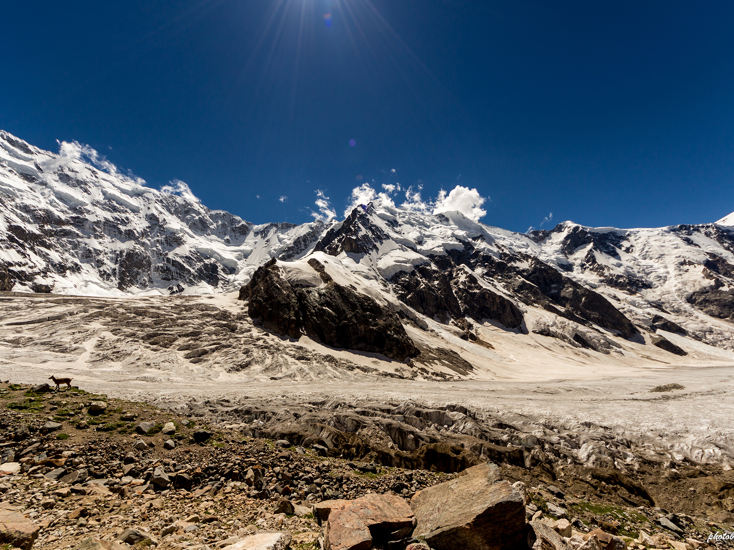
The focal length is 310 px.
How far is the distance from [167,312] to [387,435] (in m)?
76.3

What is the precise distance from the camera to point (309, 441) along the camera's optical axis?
661 inches

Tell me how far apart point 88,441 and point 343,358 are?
199 ft

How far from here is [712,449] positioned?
2199 centimetres

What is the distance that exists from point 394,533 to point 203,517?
4.89 meters

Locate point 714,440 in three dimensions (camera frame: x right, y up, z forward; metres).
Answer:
(27.79, -13.38, 23.91)

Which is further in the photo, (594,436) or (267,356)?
(267,356)

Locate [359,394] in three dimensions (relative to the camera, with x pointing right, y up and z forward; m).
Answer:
(-0.79, -14.61, 37.82)

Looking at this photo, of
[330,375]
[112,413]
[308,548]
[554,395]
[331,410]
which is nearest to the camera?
[308,548]

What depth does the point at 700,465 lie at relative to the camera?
19.7 meters

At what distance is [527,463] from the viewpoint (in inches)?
697

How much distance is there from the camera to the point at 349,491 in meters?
10.8

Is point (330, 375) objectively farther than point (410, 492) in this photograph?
Yes

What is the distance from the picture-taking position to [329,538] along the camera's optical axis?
22.2 ft

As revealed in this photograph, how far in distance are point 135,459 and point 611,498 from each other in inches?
783

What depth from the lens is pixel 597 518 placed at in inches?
413

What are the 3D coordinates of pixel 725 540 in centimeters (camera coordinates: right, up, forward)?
(1241, -926, 1032)

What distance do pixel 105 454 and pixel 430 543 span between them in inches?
456

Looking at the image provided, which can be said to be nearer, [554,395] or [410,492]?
[410,492]

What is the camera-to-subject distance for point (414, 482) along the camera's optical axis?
12414 mm

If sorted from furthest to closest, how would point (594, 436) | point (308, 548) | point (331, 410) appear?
1. point (331, 410)
2. point (594, 436)
3. point (308, 548)

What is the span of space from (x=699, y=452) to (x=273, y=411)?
3128 centimetres

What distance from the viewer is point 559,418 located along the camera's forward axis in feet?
92.2
